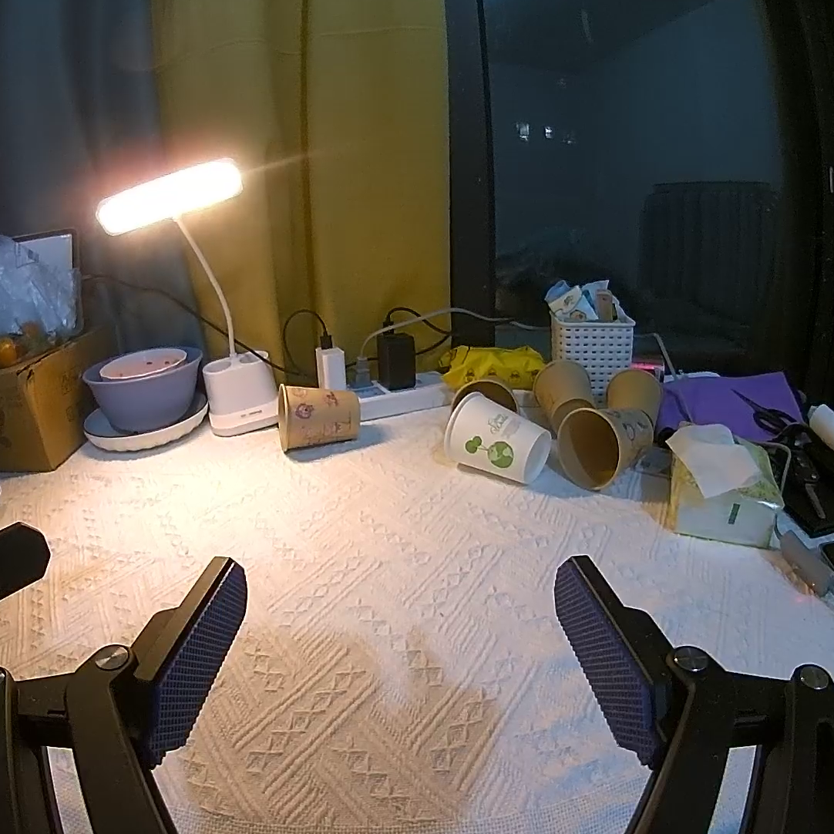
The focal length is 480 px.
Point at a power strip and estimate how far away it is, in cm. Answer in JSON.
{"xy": [398, 389], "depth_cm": 60.8}
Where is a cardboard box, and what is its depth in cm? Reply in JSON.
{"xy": [6, 408], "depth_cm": 41.4}
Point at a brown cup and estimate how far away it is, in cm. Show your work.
Location: (319, 417)
Opposite edges: (278, 418), (359, 418)
Size in pixels = 359 - 278 = 81 px
Physical size ≈ 8.8 cm
Distance from the camera = focal length × physical size / size in pixels = 480 × 8.8 / 81 = 52.1 cm
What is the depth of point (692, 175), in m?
0.66
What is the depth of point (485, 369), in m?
0.58
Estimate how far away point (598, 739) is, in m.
0.19
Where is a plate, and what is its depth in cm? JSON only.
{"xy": [154, 438], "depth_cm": 50.7}
